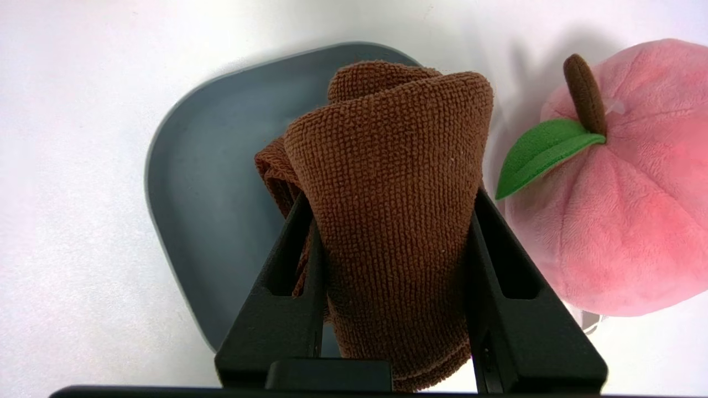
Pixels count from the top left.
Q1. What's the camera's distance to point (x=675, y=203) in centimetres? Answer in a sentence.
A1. The estimated depth of point (x=675, y=203) from the camera is 12.9 centimetres.

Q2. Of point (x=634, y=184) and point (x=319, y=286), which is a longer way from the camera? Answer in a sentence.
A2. Between point (x=634, y=184) and point (x=319, y=286), the one lying at greater depth is point (x=634, y=184).

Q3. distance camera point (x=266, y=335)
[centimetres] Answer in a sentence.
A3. The camera sees point (x=266, y=335) at a depth of 6.6 centimetres.

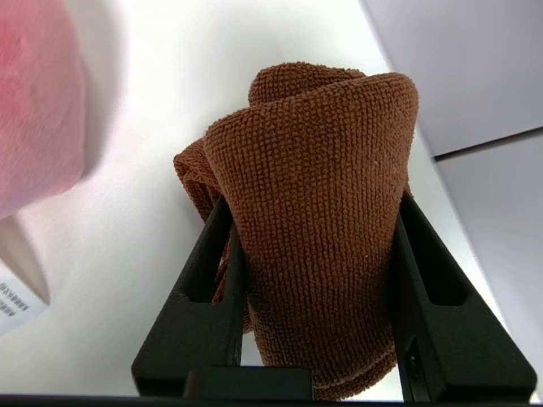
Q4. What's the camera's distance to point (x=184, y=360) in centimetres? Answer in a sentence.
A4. The estimated depth of point (x=184, y=360) from the camera is 7.4 centimetres.

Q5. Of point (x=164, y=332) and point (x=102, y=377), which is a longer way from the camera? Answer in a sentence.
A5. Between point (x=164, y=332) and point (x=102, y=377), the one lying at greater depth is point (x=102, y=377).

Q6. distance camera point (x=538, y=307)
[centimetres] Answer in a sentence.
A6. The camera sees point (x=538, y=307) at a depth of 19.0 centimetres.

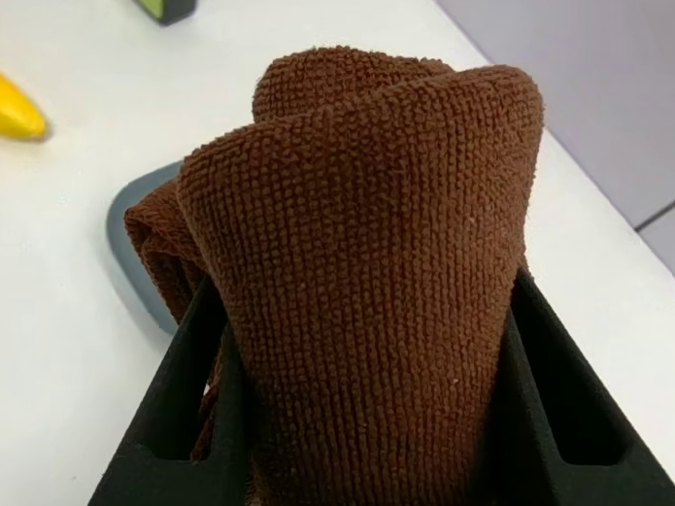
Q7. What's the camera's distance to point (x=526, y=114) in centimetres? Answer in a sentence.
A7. The estimated depth of point (x=526, y=114) from the camera is 8.5 centimetres.

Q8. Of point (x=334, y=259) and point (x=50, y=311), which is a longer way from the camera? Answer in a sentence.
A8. Between point (x=334, y=259) and point (x=50, y=311), the one lying at greater depth is point (x=50, y=311).

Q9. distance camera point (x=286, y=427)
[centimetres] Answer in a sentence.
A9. The camera sees point (x=286, y=427) at a depth of 8.6 centimetres.

